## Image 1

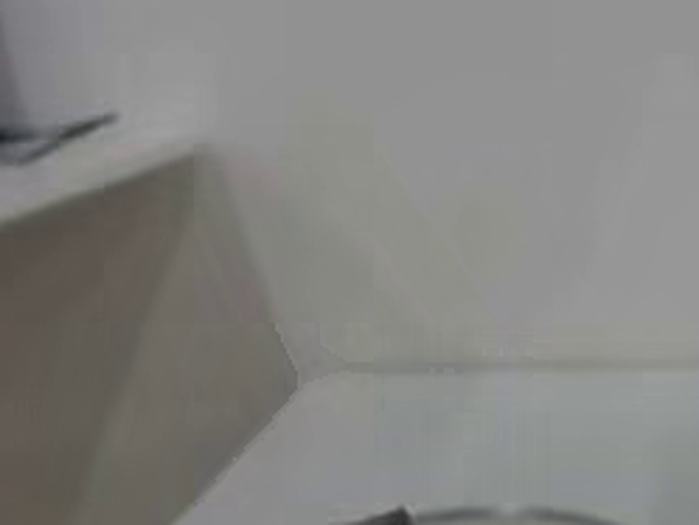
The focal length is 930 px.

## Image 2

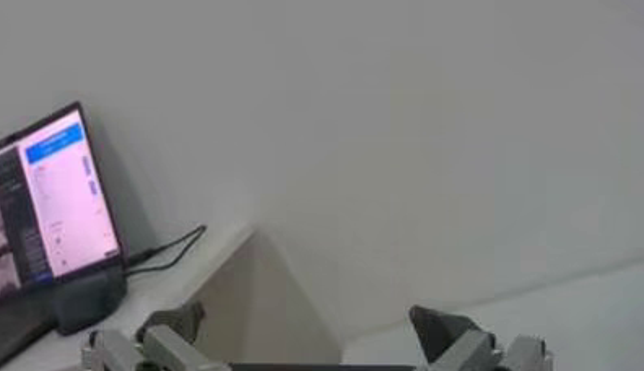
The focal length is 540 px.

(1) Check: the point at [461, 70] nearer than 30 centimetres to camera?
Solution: No.
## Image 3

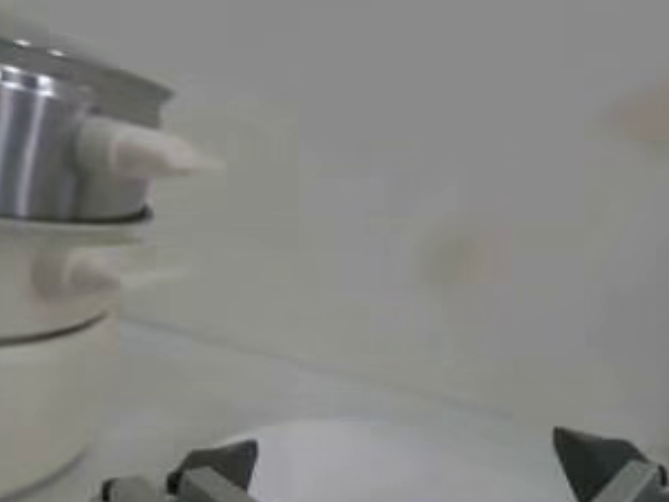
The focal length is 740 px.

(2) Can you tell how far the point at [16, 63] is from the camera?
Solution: 31.2 centimetres.
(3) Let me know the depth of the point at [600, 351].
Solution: 72.7 centimetres.
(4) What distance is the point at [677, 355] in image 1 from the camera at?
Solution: 69.4 centimetres.
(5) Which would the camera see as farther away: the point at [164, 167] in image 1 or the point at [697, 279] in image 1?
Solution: The point at [164, 167] in image 1.
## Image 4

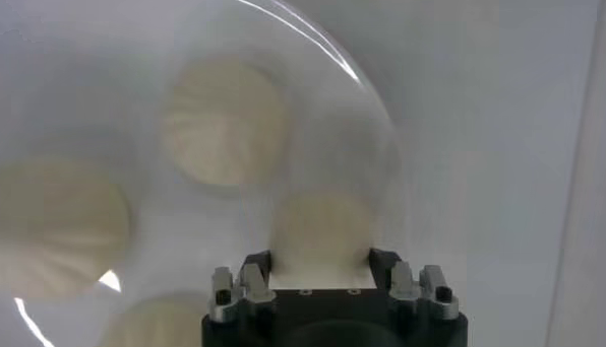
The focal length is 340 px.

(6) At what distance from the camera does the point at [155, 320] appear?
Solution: 21.9 centimetres.
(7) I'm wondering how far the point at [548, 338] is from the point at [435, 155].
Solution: 22.0 centimetres.
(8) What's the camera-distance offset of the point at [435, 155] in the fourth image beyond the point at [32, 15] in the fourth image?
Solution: 9.0 centimetres.
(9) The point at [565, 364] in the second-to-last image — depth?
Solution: 72.9 centimetres.
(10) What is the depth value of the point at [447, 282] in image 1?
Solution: 74.5 centimetres.
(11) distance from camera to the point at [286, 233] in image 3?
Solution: 72.8 centimetres.
